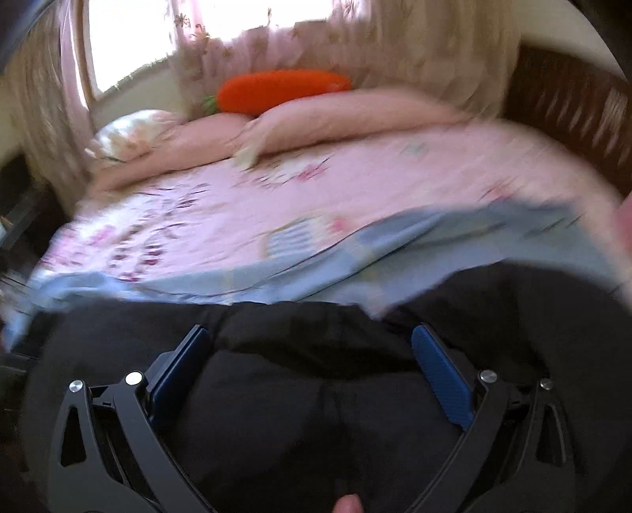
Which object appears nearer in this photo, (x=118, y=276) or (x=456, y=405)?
(x=456, y=405)

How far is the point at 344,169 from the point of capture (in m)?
0.430

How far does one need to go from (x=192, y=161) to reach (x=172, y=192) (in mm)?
155

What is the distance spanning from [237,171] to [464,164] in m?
0.498

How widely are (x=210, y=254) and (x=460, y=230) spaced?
1.028ft

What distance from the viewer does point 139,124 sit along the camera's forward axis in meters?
0.533

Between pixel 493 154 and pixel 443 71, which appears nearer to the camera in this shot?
pixel 493 154

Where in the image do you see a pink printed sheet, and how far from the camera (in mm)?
[316, 197], 366 mm

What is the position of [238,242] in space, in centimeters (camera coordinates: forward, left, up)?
(30.8, 9.7, 1.9)

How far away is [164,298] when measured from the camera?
0.237 m

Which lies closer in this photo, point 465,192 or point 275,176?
point 465,192

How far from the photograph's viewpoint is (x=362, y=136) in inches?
21.87

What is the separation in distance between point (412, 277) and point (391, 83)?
92.0 centimetres

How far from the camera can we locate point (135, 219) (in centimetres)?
41.2

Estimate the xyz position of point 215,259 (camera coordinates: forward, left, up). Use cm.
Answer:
(28.8, 12.3, -0.2)

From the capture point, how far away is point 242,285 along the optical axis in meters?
0.247

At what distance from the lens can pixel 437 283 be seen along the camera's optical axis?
0.220 metres

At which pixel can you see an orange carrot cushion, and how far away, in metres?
(281,89), 0.667 metres

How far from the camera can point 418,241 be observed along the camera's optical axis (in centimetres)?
25.3

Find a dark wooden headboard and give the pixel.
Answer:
(573,107)
